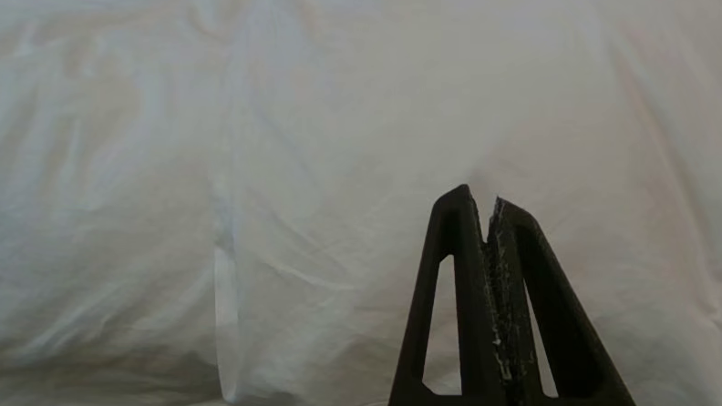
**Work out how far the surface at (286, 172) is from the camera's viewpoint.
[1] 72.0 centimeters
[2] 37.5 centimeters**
[2] 37.5 centimeters

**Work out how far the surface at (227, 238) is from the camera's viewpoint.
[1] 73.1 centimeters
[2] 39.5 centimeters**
[2] 39.5 centimeters

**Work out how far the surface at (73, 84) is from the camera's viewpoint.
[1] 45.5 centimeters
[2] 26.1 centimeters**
[1] 45.5 centimeters

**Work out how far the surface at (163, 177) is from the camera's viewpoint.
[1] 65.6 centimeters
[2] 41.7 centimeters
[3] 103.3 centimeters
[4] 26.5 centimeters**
[2] 41.7 centimeters

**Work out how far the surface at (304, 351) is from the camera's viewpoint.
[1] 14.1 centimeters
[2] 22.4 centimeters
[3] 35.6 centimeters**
[3] 35.6 centimeters

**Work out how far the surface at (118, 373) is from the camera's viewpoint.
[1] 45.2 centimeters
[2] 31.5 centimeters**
[1] 45.2 centimeters

